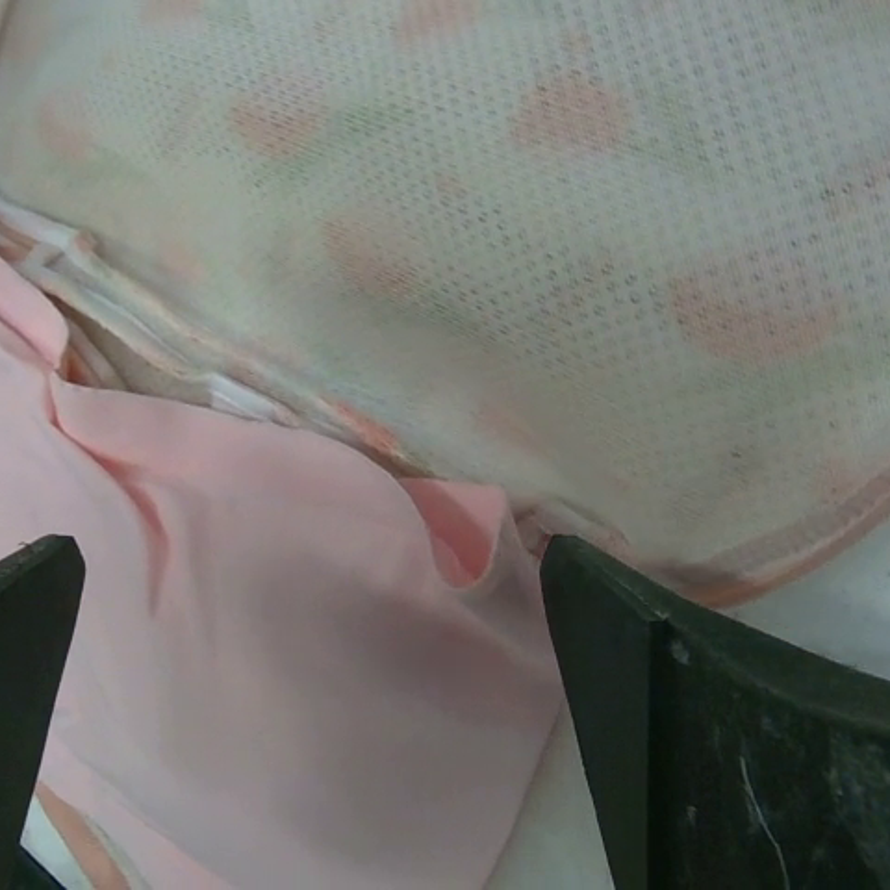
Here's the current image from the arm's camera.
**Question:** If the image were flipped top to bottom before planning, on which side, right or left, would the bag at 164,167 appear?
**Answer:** left

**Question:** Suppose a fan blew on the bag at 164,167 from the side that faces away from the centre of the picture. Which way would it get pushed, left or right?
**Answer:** right

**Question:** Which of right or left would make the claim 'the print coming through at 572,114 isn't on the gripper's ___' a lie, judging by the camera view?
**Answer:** right

